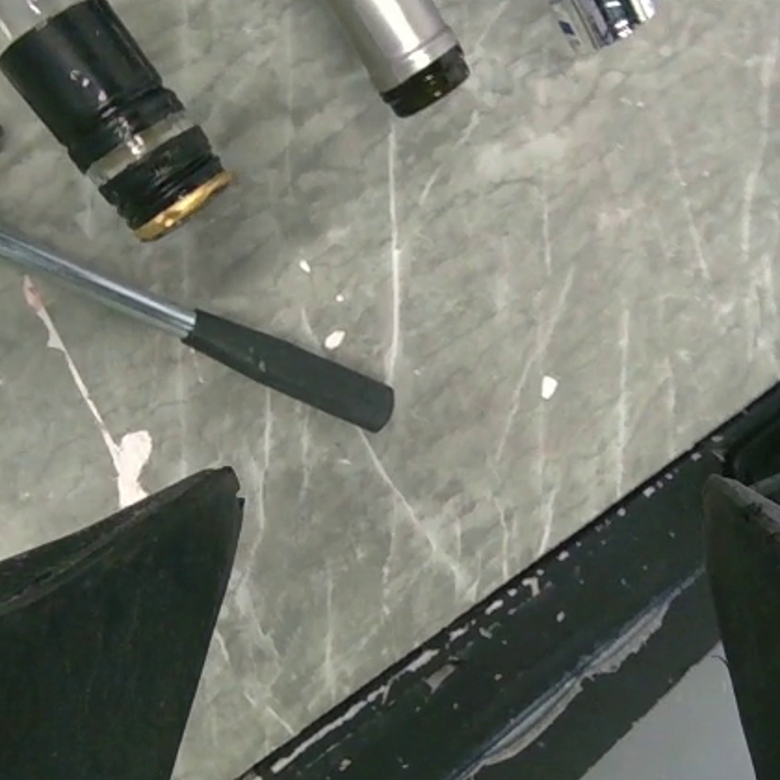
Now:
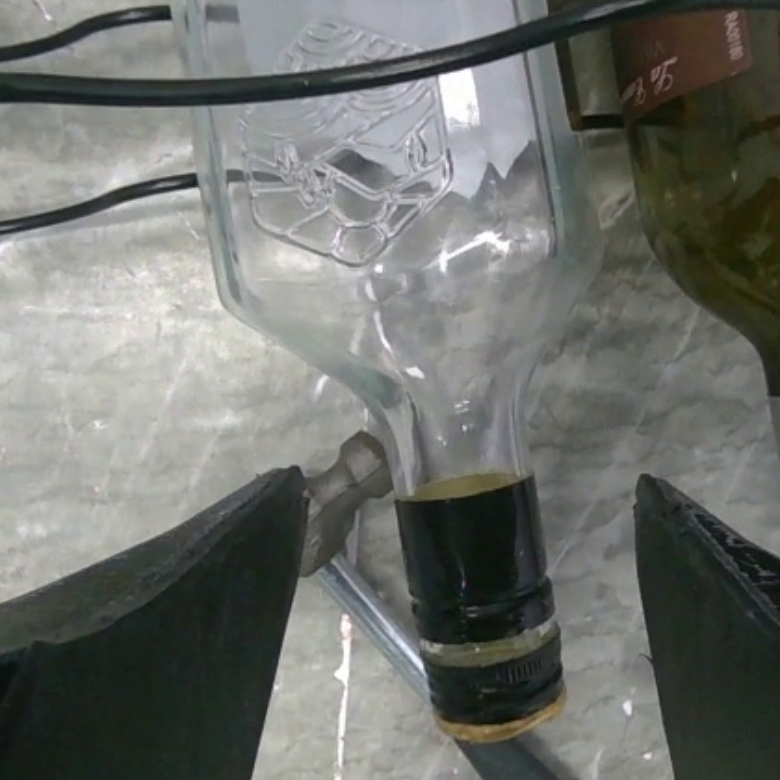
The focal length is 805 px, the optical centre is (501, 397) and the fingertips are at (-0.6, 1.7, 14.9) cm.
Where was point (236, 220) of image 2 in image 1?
out of view
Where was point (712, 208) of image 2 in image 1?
out of view
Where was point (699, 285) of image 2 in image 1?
out of view
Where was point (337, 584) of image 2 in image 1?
out of view
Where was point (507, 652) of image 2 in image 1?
[162, 142]
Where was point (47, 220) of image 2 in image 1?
out of view
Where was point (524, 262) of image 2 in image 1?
out of view
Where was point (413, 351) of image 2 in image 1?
out of view
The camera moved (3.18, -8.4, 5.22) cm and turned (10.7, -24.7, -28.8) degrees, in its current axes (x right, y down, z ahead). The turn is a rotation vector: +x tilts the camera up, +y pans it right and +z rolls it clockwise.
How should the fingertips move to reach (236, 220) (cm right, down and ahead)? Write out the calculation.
In image 1: out of view, so can't triangulate
Estimated depth ~ 13.5 cm
Right of the camera = (x - centre x) * depth / focal length = (236 - 501) * 13.5 / 805 = -4.4 cm
Down from the camera = (y - centre y) * depth / focal length = (220 - 397) * 13.5 / 805 = -3.0 cm
Offset = (right, down, depth) - fingertips = (-4.4, -3.0, 13.5) - (-0.6, 1.7, 14.9) = (-3.8, -4.7, -1.4) cm
Is that point where the fingertips would close? no
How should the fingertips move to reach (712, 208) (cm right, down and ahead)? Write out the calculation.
In image 1: out of view, so can't triangulate
Estimated depth ~ 15.7 cm
Right of the camera = (x - centre x) * depth / focal length = (712 - 501) * 15.7 / 805 = 4.1 cm
Down from the camera = (y - centre y) * depth / focal length = (208 - 397) * 15.7 / 805 = -3.7 cm
Offset = (right, down, depth) - fingertips = (4.1, -3.7, 15.7) - (-0.6, 1.7, 14.9) = (4.7, -5.4, 0.8) cm
Is that point where the fingertips would close? no
